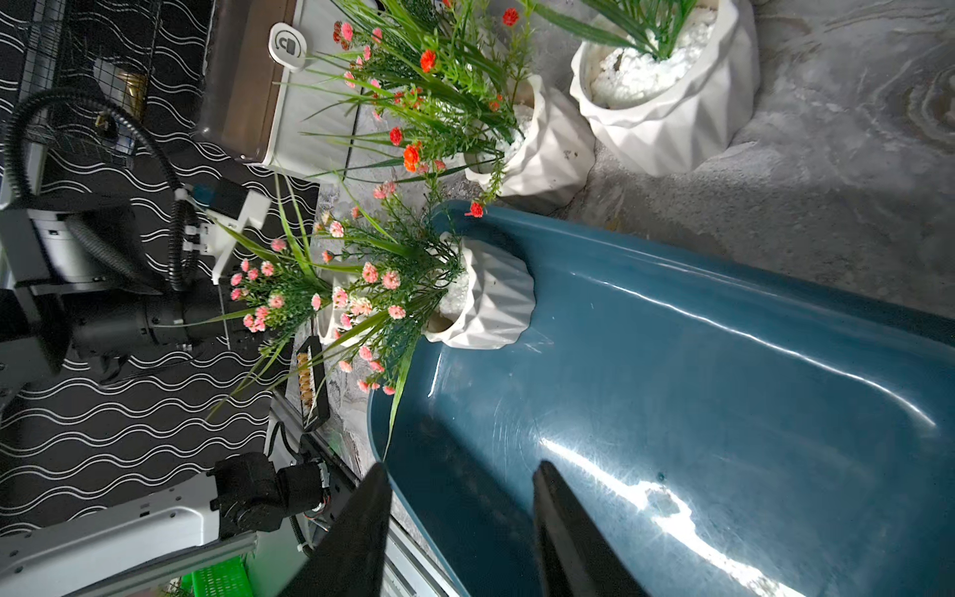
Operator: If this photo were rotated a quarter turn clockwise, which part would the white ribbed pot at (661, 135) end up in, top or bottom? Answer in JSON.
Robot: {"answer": "bottom"}
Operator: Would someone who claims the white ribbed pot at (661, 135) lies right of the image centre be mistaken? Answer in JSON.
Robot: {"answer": "no"}
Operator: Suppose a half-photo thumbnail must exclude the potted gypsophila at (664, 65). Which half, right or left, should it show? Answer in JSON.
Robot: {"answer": "left"}
